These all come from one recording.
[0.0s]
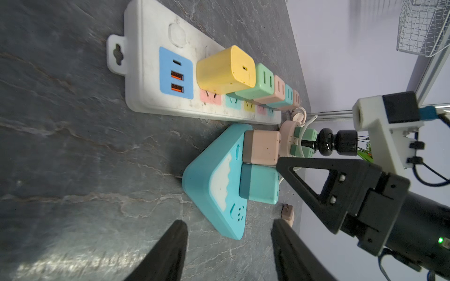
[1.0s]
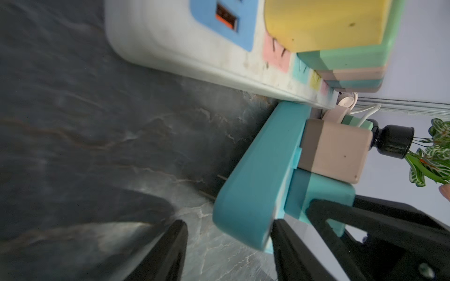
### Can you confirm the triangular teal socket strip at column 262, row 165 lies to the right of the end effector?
yes

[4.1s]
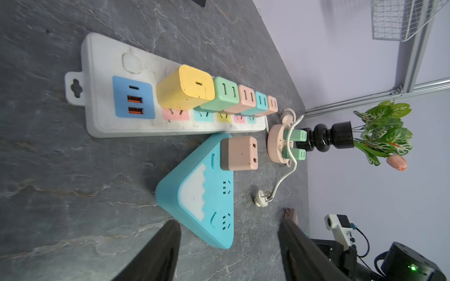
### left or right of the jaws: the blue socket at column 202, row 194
Left, as far as I can tell.

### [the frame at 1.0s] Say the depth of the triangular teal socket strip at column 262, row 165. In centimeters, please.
Roughly 10.0 cm.

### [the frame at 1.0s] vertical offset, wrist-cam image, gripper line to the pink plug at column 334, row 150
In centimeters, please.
Offset is 2.6 cm up.

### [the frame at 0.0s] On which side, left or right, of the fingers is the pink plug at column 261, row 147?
It's right for the pink plug at column 261, row 147.

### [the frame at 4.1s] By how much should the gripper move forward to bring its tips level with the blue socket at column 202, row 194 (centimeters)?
Something like 6.5 cm.

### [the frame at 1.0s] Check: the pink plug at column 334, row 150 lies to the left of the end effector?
no

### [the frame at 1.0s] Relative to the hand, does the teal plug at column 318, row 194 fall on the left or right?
Hmm, right.

